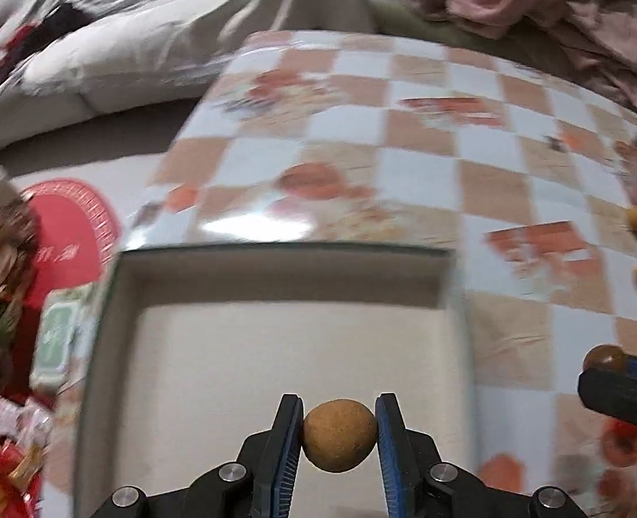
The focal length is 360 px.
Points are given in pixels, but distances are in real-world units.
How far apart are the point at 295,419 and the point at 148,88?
120.9cm

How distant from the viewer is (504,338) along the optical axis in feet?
0.65

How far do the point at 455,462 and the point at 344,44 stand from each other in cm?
45.5

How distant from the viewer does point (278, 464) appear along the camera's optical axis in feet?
0.25

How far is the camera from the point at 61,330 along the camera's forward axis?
36.3 cm

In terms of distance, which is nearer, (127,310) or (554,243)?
(127,310)

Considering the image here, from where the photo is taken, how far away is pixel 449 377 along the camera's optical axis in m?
0.18

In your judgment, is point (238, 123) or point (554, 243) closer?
point (554, 243)

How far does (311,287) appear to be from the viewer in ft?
0.72

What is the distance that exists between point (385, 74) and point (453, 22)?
1.815ft

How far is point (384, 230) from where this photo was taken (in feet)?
0.80

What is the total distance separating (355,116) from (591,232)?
0.773 ft

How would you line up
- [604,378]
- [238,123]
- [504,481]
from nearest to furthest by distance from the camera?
[604,378] < [504,481] < [238,123]

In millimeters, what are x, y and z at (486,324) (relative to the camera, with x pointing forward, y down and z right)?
(203, 39, 105)

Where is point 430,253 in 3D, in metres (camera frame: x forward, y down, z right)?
(0.196, -0.004, 0.063)

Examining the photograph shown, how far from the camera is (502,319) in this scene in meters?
0.20

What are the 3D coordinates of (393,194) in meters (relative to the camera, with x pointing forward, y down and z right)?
(0.261, -0.049, 0.055)

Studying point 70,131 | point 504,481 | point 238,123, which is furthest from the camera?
point 70,131

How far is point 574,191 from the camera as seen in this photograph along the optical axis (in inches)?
10.36

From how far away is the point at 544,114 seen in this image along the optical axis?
1.071ft

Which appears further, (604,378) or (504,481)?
(504,481)

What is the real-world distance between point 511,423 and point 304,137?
27.1 cm

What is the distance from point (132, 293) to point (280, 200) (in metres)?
0.12
